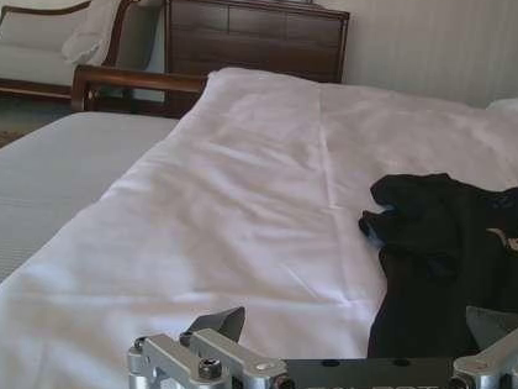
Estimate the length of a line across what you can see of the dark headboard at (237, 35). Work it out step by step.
Actual span ≈ 112.8 cm
Edges: (166, 32), (345, 41)
Span in the image = sqrt((345 - 166)^2 + (41 - 32)^2) = 179 px
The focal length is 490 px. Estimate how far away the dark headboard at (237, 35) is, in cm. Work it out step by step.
Distance from the camera = focal length * actual span / span in the image = 490 * 112.8 / 179 = 308.8 cm
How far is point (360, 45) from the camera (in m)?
3.617
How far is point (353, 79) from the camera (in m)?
3.704
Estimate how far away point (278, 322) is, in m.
0.391
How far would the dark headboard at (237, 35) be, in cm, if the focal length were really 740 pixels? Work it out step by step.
Distance from the camera = focal length * actual span / span in the image = 740 * 112.8 / 179 = 466.3 cm
